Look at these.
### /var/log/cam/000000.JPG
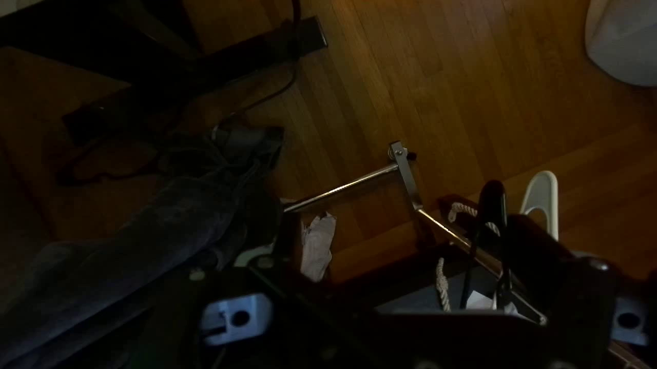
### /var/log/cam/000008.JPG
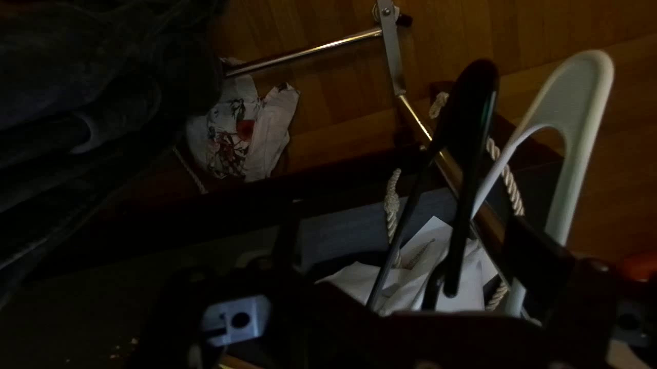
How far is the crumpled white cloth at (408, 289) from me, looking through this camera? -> ~0.474 m
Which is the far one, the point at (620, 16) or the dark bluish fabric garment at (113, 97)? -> the point at (620, 16)
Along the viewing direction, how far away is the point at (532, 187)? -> ~0.466 m
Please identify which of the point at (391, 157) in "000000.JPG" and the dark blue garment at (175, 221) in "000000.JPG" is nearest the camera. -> the dark blue garment at (175, 221) in "000000.JPG"
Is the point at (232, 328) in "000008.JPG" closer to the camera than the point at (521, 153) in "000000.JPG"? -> yes
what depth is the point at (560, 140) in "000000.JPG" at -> ~1.126 m
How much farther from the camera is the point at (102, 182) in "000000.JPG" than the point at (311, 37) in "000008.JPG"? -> 0.190 m
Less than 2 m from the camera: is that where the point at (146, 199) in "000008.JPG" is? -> yes
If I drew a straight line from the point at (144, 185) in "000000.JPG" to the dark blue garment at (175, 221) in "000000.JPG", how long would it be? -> ~0.573 m
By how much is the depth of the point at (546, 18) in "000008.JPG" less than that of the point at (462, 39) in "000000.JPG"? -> 0.215 m
